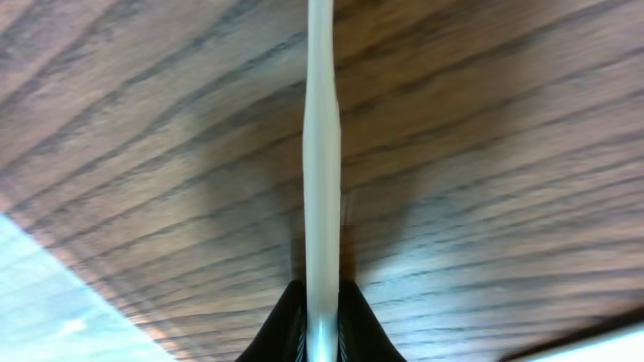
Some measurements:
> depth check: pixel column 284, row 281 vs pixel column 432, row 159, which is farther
Pixel column 284, row 281.
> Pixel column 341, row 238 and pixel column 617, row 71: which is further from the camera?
Pixel column 341, row 238.
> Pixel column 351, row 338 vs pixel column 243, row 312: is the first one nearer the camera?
Yes.
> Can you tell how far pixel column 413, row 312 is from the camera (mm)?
98 mm.
